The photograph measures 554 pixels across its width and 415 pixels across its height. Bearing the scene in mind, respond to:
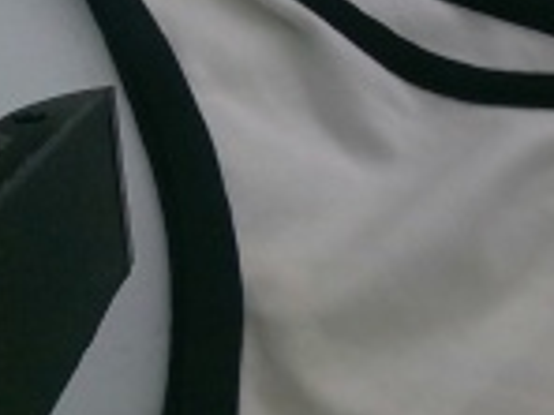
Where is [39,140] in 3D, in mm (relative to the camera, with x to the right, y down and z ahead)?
(-24, -7, 87)

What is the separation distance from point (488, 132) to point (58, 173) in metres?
0.113

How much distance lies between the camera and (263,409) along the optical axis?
140 millimetres

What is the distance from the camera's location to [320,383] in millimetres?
143

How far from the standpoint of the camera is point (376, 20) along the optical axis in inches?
7.43

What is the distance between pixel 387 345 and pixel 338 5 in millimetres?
83

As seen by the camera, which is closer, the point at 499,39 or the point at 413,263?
the point at 413,263

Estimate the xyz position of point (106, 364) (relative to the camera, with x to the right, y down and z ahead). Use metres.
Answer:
(-0.027, 0.026, 0.142)

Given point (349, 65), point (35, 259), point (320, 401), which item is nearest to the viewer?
point (35, 259)

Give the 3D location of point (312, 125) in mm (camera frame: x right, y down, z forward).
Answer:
(8, -18, 171)

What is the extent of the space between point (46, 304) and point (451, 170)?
0.342 ft

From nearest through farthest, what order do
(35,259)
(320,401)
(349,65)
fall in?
(35,259), (320,401), (349,65)

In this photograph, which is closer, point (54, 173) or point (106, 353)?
point (54, 173)

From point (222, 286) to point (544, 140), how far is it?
0.080m

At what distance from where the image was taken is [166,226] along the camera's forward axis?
0.510ft

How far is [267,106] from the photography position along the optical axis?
0.173 metres

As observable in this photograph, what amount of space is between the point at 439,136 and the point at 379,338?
49 mm

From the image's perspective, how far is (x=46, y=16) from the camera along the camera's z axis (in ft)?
0.587

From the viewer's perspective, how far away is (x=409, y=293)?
0.154m

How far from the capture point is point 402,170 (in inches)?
6.60

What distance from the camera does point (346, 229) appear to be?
0.159 meters

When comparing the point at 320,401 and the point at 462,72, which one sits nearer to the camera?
the point at 320,401

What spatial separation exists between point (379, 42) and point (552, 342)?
0.253ft
